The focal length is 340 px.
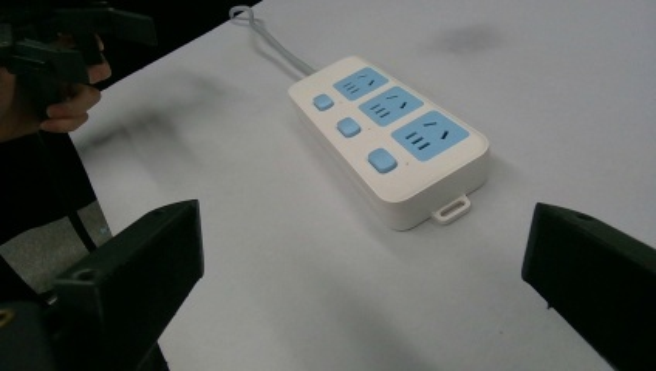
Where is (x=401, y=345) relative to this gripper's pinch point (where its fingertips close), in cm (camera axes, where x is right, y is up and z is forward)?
(2.5, -6.8, 4.3)

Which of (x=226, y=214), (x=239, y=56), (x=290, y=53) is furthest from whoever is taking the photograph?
(x=239, y=56)

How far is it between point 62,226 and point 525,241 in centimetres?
178.4

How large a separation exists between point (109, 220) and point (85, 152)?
0.154 m

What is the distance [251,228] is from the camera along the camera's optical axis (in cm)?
23.2

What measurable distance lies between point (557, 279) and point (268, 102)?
0.997 feet

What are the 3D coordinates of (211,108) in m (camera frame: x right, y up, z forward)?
(-0.127, 0.084, 0.368)

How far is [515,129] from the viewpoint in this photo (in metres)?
0.223

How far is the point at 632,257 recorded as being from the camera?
0.064 meters

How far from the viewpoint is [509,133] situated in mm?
222

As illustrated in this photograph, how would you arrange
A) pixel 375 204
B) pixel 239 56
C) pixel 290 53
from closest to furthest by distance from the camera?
pixel 375 204 < pixel 290 53 < pixel 239 56

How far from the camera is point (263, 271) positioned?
0.205 meters

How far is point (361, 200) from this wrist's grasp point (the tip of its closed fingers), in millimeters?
109

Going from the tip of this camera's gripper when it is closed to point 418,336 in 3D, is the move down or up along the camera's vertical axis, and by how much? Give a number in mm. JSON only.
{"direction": "down", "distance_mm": 64}

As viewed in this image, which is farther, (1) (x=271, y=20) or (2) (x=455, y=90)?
(1) (x=271, y=20)

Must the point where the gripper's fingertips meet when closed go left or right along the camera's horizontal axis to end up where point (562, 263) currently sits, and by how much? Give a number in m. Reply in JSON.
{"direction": "right", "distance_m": 0.047}

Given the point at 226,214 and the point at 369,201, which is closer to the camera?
the point at 369,201

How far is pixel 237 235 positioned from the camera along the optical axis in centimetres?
23.1

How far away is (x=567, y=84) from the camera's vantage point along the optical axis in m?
0.235

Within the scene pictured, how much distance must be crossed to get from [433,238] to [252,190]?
0.138 meters

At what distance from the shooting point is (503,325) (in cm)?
14.8

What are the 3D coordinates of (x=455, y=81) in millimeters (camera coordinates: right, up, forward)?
(105, 86, 275)

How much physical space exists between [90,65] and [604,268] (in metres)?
0.395

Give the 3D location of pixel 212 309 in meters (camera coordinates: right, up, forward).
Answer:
(-0.068, -0.074, 0.197)

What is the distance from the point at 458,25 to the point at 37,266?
65.62 inches

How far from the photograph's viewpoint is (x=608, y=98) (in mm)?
216

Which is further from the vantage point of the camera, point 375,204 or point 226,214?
point 226,214
